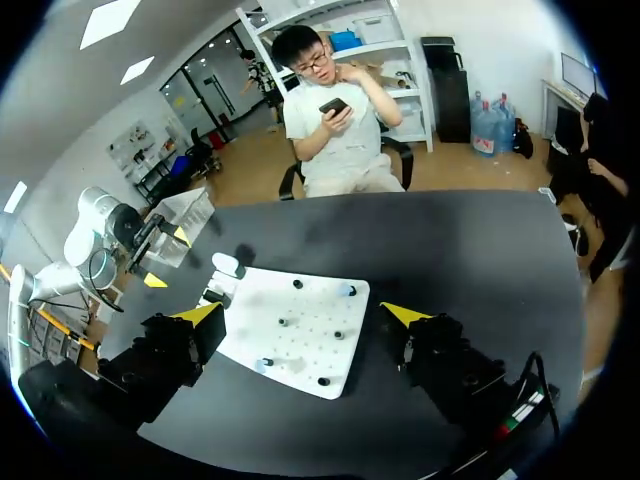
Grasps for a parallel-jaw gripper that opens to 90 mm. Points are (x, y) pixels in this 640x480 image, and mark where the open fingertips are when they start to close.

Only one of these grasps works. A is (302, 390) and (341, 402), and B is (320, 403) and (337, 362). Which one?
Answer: B

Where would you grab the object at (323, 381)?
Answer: [[322, 393], [328, 369]]

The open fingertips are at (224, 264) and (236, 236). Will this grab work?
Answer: No

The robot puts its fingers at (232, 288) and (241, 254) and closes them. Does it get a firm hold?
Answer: Yes

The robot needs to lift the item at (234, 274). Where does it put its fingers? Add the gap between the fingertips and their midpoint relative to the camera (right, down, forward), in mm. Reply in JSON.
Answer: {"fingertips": [[222, 282], [243, 257]], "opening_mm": 60, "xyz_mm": [-139, 67, 369]}

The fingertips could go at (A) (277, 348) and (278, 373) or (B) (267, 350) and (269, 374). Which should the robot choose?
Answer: B

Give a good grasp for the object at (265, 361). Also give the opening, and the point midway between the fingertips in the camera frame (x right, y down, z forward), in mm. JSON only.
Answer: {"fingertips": [[266, 373], [270, 351]], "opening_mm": 32, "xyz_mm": [-53, 170, 239]}

